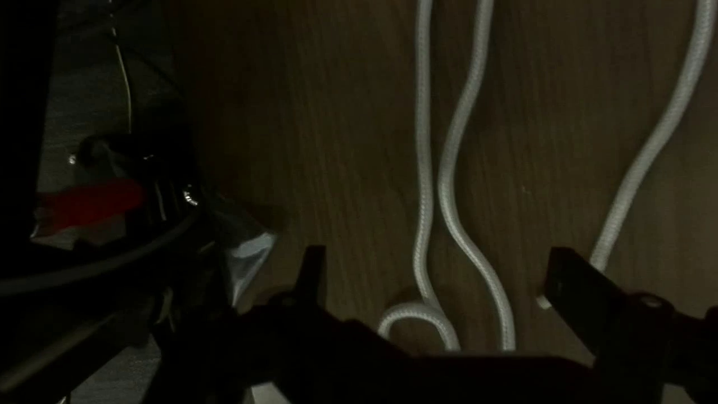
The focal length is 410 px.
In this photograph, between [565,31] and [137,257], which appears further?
[565,31]

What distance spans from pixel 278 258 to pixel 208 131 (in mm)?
71

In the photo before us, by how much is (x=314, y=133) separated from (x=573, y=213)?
130 millimetres

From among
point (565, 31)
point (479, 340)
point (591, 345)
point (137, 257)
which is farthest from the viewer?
point (479, 340)

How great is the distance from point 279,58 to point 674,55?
17.9 cm

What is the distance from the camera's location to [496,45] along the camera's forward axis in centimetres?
18.7

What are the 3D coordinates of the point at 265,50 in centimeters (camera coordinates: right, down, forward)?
(-4.4, -7.1, 19.4)

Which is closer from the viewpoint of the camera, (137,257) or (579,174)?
(137,257)

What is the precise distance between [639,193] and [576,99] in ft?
0.178

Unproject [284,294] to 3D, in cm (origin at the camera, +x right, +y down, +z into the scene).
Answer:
(-2.1, 2.6, 11.6)

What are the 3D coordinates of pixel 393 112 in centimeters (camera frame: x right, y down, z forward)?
(1.6, -4.2, 19.5)

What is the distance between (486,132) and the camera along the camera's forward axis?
19.4 cm

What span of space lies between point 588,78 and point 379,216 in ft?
0.377

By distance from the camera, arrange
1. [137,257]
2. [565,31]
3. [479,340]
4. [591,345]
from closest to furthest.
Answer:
[591,345] < [137,257] < [565,31] < [479,340]

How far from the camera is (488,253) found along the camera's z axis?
20.3cm

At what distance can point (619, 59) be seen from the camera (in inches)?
7.30

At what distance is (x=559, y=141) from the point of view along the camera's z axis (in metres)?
0.193

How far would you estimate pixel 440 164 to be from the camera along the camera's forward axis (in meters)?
0.195

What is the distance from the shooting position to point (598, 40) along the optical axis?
185mm

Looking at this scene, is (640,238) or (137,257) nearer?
(137,257)

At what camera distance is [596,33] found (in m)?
0.184

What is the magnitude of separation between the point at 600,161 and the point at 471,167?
6.0 cm

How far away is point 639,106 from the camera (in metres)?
0.188
